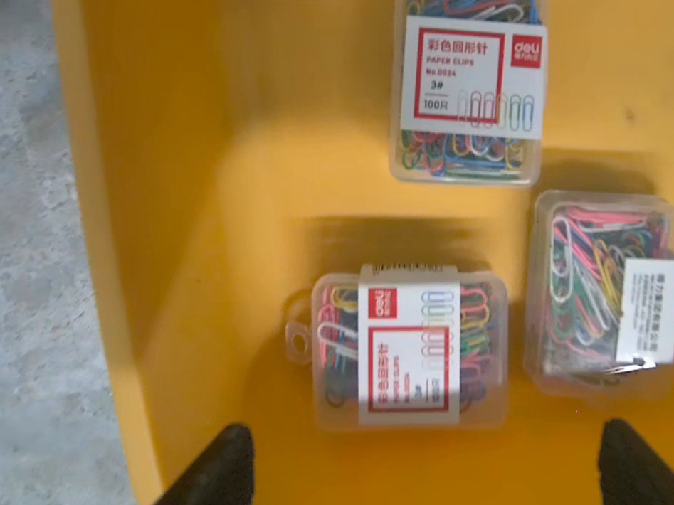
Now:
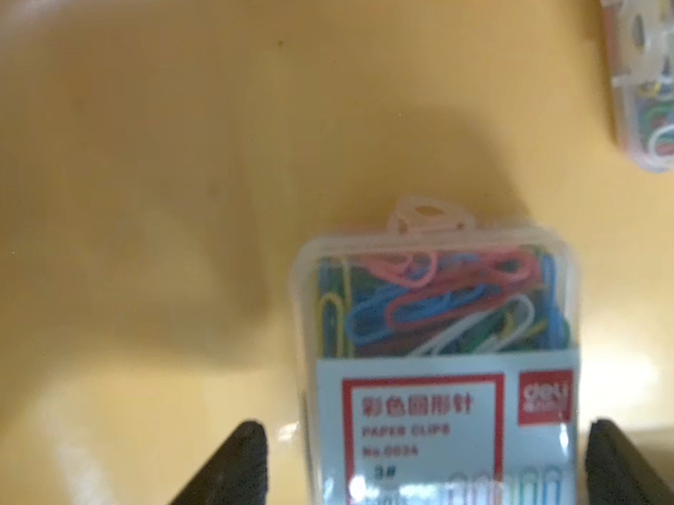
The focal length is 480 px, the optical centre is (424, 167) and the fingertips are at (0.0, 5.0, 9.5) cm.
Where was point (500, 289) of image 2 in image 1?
out of view
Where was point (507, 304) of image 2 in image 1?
[508, 9]
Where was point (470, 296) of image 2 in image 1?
out of view
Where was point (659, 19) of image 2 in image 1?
out of view
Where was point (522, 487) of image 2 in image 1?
[511, 105]
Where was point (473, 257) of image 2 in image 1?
out of view
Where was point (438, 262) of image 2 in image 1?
out of view
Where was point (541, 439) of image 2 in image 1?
[523, 77]
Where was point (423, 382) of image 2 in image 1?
[461, 33]
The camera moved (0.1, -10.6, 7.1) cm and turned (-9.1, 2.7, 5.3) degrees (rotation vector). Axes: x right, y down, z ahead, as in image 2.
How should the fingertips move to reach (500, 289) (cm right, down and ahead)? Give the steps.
Match in image 1: out of view, so can't triangulate
Depth: about 8.6 cm
Right of the camera: about 1.4 cm
Down from the camera: about 2.0 cm
From the fingertips = (right, down, depth) - fingertips = (1.4, 2.0, 8.6) - (0.0, 5.0, 9.5) = (1.4, -3.0, -0.9) cm
Would the fingertips close on that exact spot? no
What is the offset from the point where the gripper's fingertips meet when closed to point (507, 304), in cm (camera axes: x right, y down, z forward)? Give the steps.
Match in image 1: (508, 9)
Lens distortion: small
Without the rotation = (508, 9) rotated by (9.1, -2.7, -5.3) degrees = (470, -86)
Parallax in y = -86 - 304 = -390 px
Pixels from centre = -86 - 167 = -253 px
Depth = (focal length * move down - pixels from centre * move ahead) / parallax = (480 * (-10.6) - (-253) * 7.1) / (-390) = (-5088 - (-1796.3)) / (-390) = -3291.7 / (-390) = 8.4 cm
Right of the camera = (x - centre x) * depth / focal length = (507 - 424) * 8.4 / 480 = 1.5 cm
Down from the camera = (y - centre y) * depth / focal length = (304 - 167) * 8.4 / 480 = 2.4 cm
From the fingertips = (right, down, depth) - fingertips = (1.5, 2.4, 8.4) - (0.0, 5.0, 9.5) = (1.5, -2.6, -1.1) cm
Would the fingertips close on that exact spot? no
